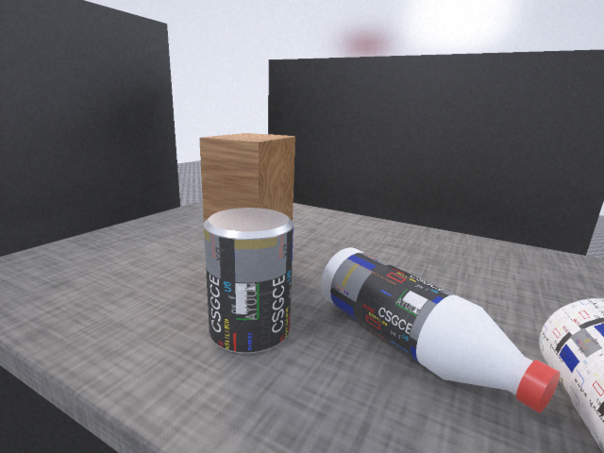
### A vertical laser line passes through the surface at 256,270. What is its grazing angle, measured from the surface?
0°

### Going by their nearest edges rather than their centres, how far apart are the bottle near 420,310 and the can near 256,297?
4.1 cm

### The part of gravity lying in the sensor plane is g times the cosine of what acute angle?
19°

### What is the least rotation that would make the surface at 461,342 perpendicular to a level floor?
31°

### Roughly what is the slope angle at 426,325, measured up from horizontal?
59°

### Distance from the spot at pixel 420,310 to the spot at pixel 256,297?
12.8 cm

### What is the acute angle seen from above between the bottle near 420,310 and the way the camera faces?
37°

